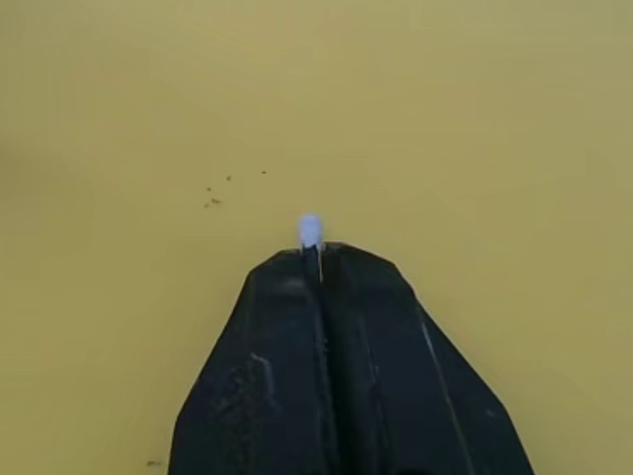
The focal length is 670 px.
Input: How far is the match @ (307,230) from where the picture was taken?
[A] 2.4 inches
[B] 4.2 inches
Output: [B]
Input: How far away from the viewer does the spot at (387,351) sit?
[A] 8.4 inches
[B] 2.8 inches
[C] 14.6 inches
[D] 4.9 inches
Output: [B]
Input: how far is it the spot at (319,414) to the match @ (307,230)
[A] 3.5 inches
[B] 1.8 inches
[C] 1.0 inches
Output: [B]
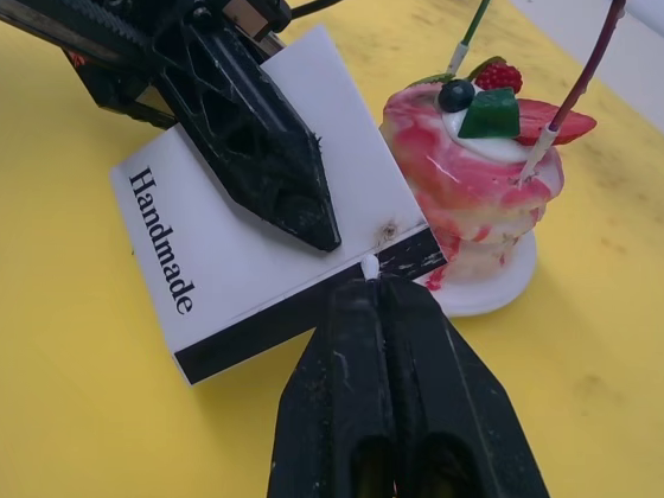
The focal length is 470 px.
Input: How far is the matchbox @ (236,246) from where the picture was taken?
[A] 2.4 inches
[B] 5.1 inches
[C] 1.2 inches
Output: [B]
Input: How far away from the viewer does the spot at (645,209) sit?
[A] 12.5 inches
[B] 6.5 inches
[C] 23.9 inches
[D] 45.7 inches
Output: [A]
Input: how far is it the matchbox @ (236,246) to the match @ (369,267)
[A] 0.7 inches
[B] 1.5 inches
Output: [B]
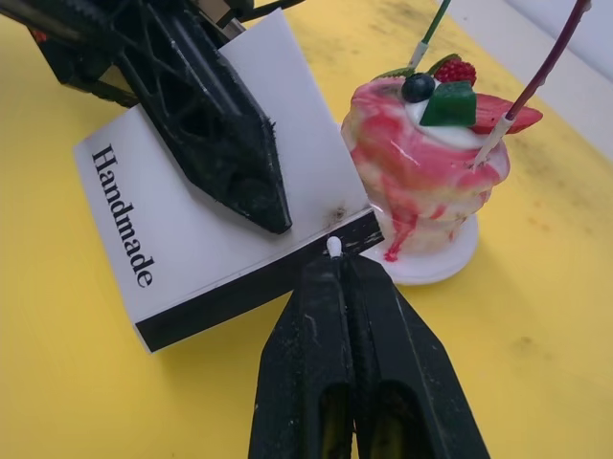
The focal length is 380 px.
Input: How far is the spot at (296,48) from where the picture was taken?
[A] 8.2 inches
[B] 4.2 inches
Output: [B]
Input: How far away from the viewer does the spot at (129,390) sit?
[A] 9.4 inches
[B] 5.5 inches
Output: [B]
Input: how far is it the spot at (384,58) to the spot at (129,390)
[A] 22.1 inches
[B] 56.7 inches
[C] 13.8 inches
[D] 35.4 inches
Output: [C]
